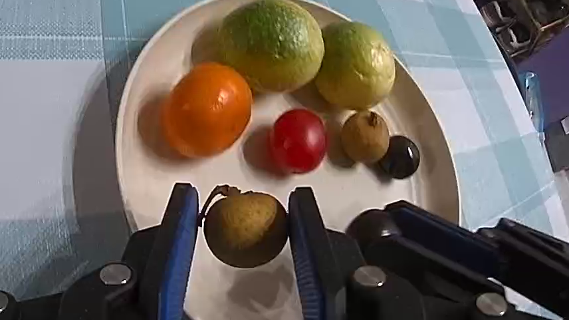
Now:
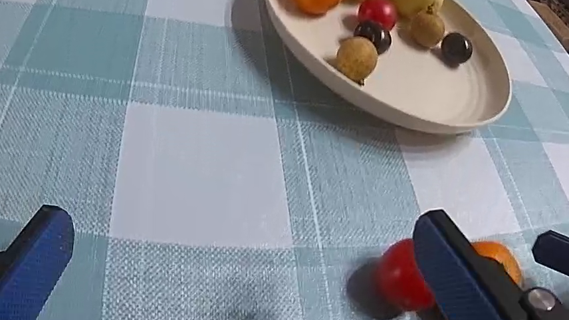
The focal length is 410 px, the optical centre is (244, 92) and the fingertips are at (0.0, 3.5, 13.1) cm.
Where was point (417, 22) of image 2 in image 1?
[350, 126]
